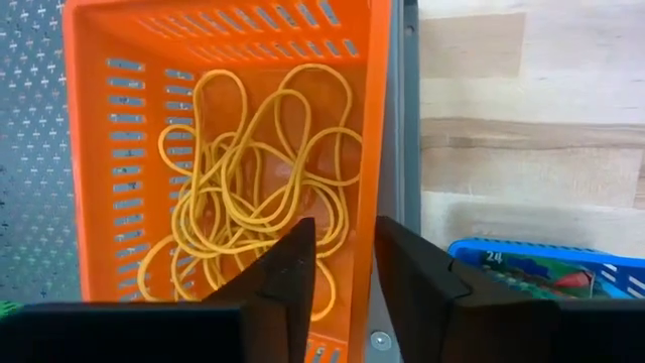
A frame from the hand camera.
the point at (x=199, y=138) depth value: 18 cm.
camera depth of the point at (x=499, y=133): 24 cm.
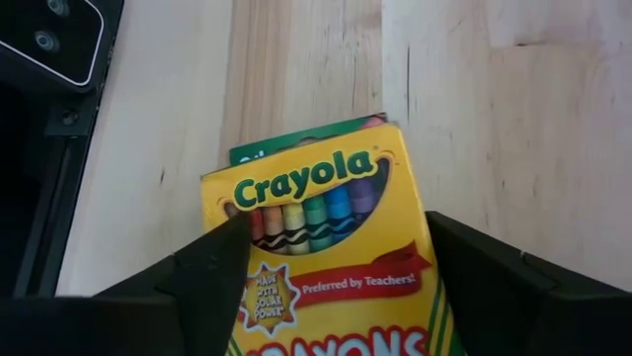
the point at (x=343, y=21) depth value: 14 cm.
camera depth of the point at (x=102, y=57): 16 cm.
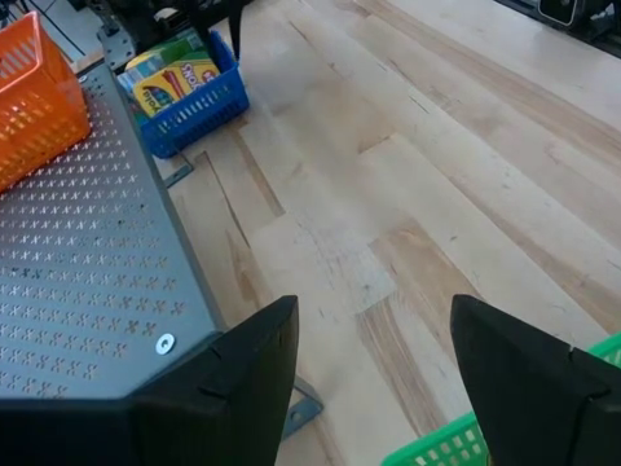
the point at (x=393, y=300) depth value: 30 cm.
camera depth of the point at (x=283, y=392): 9 cm.
